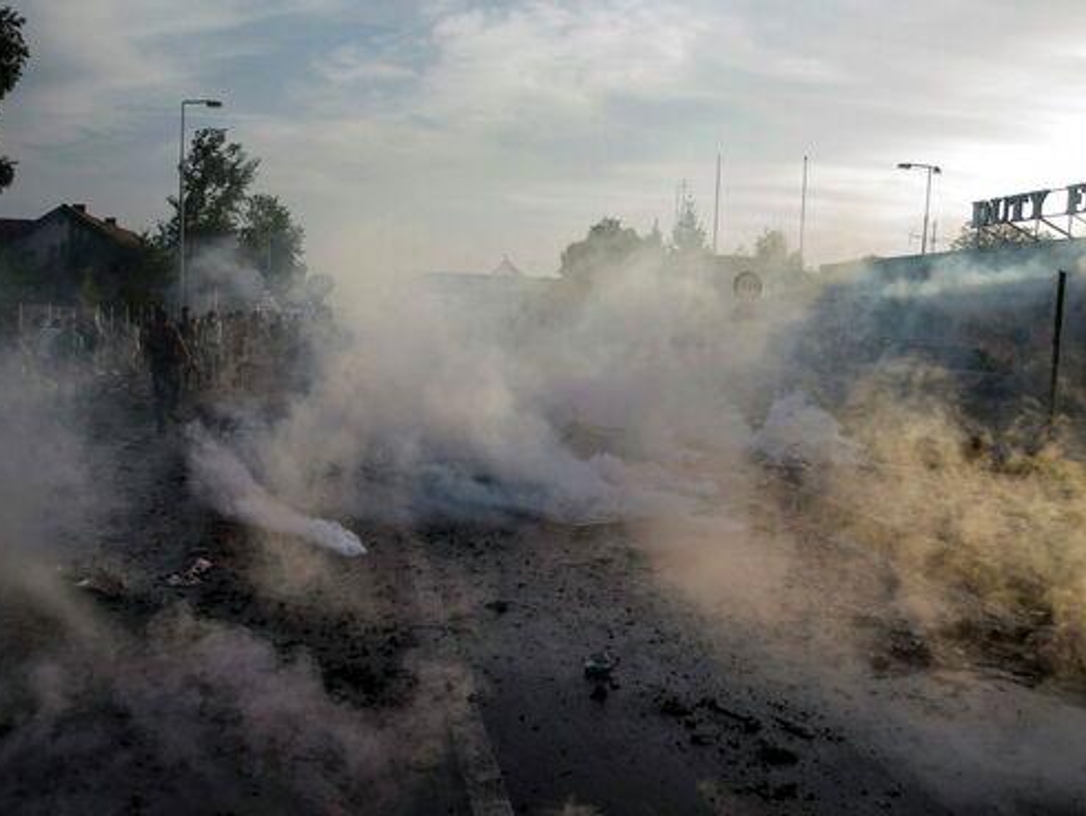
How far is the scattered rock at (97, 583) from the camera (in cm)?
556.6
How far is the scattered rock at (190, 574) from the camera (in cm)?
597.7
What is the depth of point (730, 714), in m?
4.219
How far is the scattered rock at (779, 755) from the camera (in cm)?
383.7
